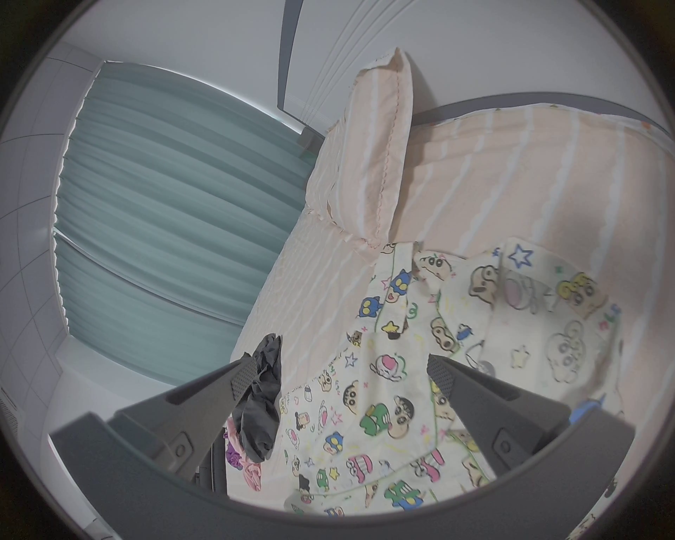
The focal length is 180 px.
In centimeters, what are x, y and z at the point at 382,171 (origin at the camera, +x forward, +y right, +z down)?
(32.9, 9.0, -19.6)

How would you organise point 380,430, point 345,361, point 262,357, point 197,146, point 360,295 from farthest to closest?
point 197,146 > point 262,357 > point 360,295 > point 345,361 > point 380,430

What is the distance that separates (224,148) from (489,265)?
5.201 feet

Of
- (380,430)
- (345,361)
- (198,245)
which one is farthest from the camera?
(198,245)

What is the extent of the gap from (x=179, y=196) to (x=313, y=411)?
1587mm

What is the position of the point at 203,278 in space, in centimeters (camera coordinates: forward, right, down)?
(136.1, -116.2, 7.1)

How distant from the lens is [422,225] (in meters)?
0.288

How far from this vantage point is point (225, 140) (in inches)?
40.05

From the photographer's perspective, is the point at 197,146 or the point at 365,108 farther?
the point at 197,146

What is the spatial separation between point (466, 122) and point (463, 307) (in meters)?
0.355

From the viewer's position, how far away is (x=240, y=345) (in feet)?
4.002

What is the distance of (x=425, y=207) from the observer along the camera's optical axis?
0.966 ft

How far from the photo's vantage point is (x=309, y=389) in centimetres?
33.8

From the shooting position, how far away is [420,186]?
1.058 ft

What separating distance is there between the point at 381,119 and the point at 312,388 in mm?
560

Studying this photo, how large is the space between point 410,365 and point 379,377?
0.171 feet

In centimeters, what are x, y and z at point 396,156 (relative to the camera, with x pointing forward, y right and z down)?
(31.6, 11.8, -22.5)

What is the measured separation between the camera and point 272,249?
147.1 cm

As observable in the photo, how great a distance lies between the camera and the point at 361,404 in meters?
0.221

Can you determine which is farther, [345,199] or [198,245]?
[198,245]

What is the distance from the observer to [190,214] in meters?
1.124

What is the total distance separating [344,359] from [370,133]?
1.423 ft

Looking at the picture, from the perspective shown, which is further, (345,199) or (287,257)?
(287,257)
